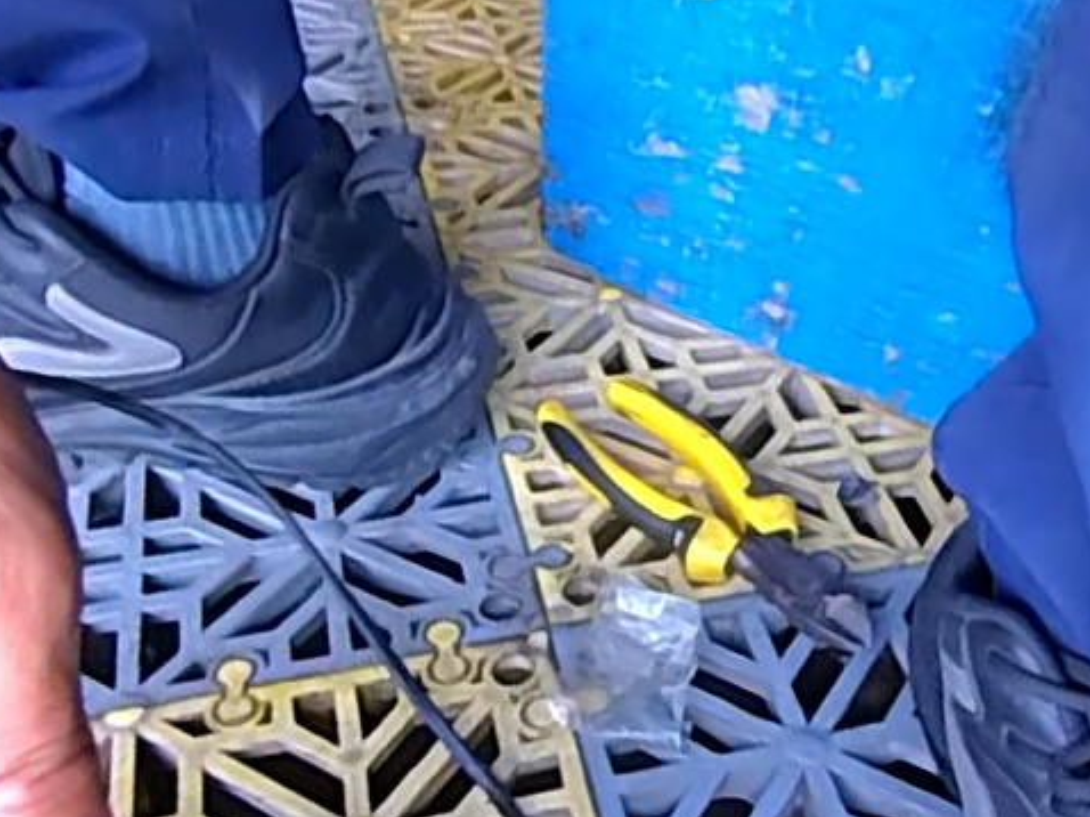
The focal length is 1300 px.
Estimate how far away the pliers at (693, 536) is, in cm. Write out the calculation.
Edge pixels: (604, 396), (870, 645)
True size parallel to the image plane ≈ 12.8 cm
Size in the image = √((870 − 604)² + (645 − 396)²) = 364 px
Distance from the camera = focal length × true size ÷ size in the image = 1300 × 12.8 ÷ 364 = 45.7 cm
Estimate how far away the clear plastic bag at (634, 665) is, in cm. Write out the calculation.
Edge pixels: (625, 574), (625, 744)
True size parallel to the image plane ≈ 5.3 cm
Size in the image = 744 − 574 = 170 px
Distance from the camera = focal length × true size ÷ size in the image = 1300 × 5.3 ÷ 170 = 40.5 cm
